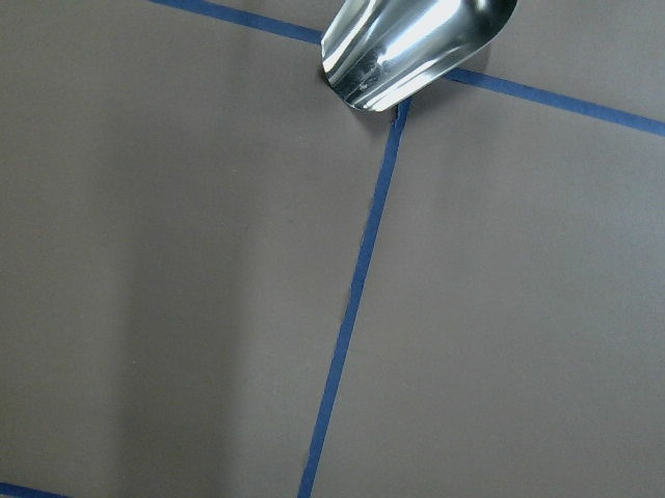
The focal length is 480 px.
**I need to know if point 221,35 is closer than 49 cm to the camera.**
yes

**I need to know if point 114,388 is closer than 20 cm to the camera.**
no

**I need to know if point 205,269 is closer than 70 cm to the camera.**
yes

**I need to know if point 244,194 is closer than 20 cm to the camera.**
no

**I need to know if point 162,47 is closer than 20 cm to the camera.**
no

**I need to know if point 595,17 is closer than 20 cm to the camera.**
no

